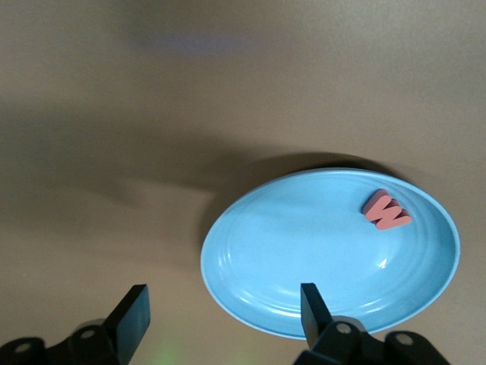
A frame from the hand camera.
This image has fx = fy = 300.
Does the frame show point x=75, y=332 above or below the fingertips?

below

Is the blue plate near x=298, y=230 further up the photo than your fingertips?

yes

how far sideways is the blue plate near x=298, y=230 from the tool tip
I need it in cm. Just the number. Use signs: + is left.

-5.5

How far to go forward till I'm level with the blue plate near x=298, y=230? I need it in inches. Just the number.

2.9

